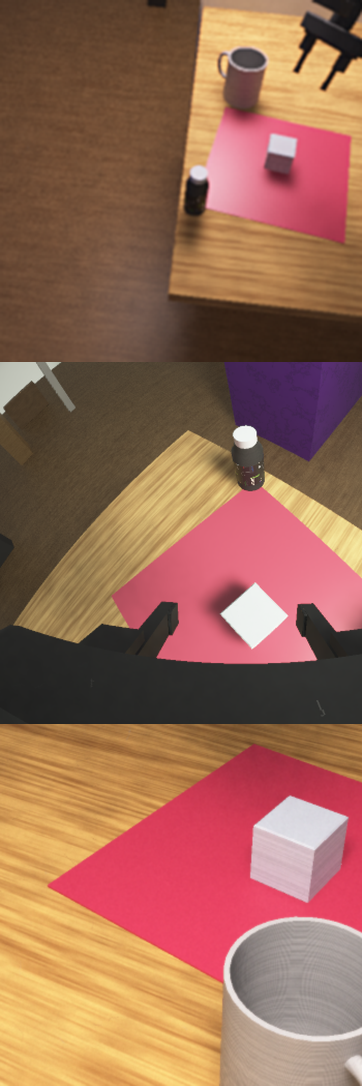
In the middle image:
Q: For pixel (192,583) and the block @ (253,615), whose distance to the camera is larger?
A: pixel (192,583)
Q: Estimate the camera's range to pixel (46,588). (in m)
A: 0.439 m
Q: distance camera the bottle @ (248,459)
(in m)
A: 0.310 m
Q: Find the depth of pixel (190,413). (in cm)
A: 151.7 cm
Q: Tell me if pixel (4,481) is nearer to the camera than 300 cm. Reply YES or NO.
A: YES
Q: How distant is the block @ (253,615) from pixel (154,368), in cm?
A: 239.5 cm
